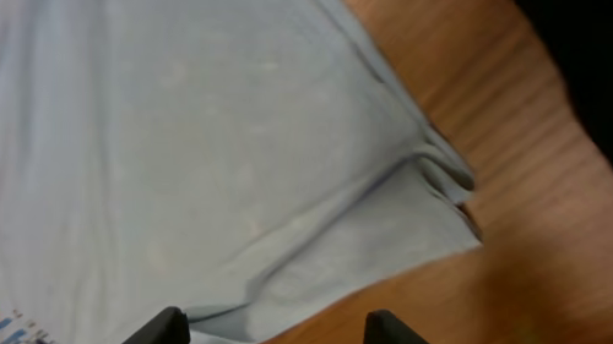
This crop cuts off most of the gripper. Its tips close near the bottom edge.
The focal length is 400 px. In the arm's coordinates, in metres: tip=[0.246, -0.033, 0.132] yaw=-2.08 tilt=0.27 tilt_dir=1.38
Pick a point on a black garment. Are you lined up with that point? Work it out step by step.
Black garment: pixel (595, 7)
Going straight down, the gripper lands at: (344, 125)
Gap right in the image: about 0.095 m
Gap up in the image: about 0.061 m
Image right, in the arm's axes = (cos(yaw), sin(yaw)) = (cos(-2.08), sin(-2.08)) = (-0.487, -0.873)
Image up, in the arm's axes = (-sin(yaw), cos(yaw)) = (0.873, -0.487)
Move = gap right * image right + gap up * image up = 0.095 * (-0.487, -0.873) + 0.061 * (0.873, -0.487) = (0.007, -0.113) m
New position = tip + move = (0.246, -0.033) + (0.007, -0.113) = (0.253, -0.146) m
Length of the move = sqrt(0.007^2 + (-0.113)^2) = 0.113 m
Lined up (within 0.02 m)? 0.113 >= 0.02, so no
